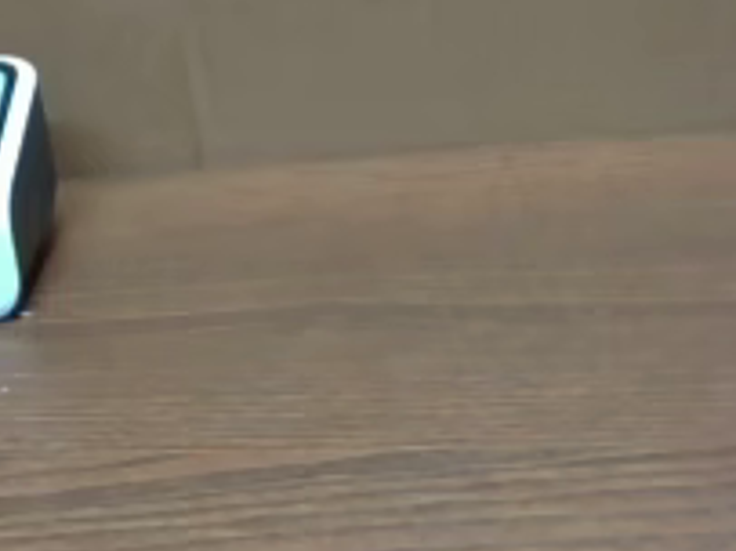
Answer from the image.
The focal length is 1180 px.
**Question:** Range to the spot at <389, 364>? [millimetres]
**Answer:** 459 mm

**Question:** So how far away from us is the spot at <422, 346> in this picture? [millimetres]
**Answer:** 468 mm

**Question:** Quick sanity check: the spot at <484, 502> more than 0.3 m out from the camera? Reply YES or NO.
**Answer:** YES

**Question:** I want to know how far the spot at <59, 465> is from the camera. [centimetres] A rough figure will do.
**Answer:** 42 cm

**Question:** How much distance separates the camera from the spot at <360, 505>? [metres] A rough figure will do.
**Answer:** 0.39 m

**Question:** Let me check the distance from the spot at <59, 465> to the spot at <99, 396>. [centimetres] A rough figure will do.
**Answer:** 4 cm

